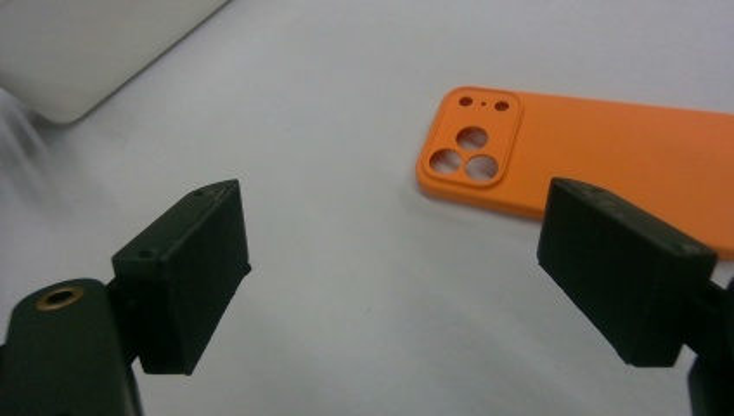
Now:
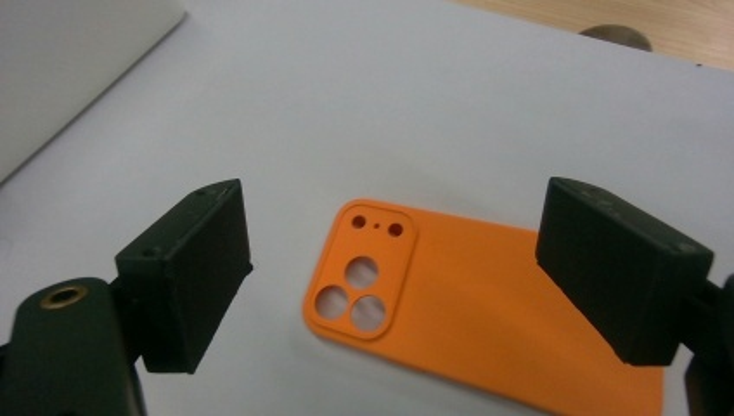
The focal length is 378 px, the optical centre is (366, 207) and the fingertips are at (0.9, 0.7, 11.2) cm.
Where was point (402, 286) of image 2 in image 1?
[512, 147]
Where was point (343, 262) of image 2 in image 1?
[454, 131]
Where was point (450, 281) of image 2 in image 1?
[558, 143]
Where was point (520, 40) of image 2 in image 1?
out of view
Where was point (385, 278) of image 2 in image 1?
[495, 141]
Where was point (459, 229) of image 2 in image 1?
[564, 105]
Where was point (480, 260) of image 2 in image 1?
[587, 127]
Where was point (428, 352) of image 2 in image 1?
[539, 195]
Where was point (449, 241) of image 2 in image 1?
[554, 114]
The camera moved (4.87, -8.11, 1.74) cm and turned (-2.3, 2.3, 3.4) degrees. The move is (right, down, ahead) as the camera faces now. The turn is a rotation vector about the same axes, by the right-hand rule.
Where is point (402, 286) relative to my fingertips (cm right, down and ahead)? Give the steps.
Match in image 1: (512, 147)
Lens distortion: small
With the camera's turn undone = (512, 147) rotated by (2.3, -2.3, -3.4) degrees = (492, 124)
Parallax in y = 124 - 286 = -162 px
Pixels from centre = 124 - 207 = -83 px
Depth = (focal length · move down - pixels from centre · move ahead) / parallax = (378 · (-8.11) - (-83) · 1.74) / (-162) = (-3065.58 - (-144.42)) / (-162) = -2921.16 / (-162) = 18.0 cm
Right of the camera = (x - centre x) · depth / focal length = (402 - 366) · 18.0 / 378 = 1.7 cm
Down from the camera = (y - centre y) · depth / focal length = (286 - 207) · 18.0 / 378 = 3.8 cm
From the fingertips = (right, down, depth) - fingertips = (1.7, 3.8, 18.0) - (0.9, 0.7, 11.2) = (0.8, 3.1, 6.8) cm
Between the fingers? no
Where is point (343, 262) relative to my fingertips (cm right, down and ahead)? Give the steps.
Match in image 1: (454, 131)
Lens distortion: small
With the camera's turn undone = (454, 131) rotated by (2.3, -2.3, -3.4) degrees = (434, 111)
Parallax in y = 111 - 262 = -151 px
Pixels from centre = 111 - 207 = -96 px
Depth = (focal length · move down - pixels from centre · move ahead) / parallax = (378 · (-8.11) - (-96) · 1.74) / (-151) = (-3065.58 - (-167.04)) / (-151) = -2898.54 / (-151) = 19.2 cm
Right of the camera = (x - centre x) · depth / focal length = (343 - 366) · 19.2 / 378 = -1.2 cm
Down from the camera = (y - centre y) · depth / focal length = (262 - 207) · 19.2 / 378 = 2.8 cm
From the fingertips = (right, down, depth) - fingertips = (-1.2, 2.8, 19.2) - (0.9, 0.7, 11.2) = (-2.1, 2.1, 8.0) cm
Between the fingers? no
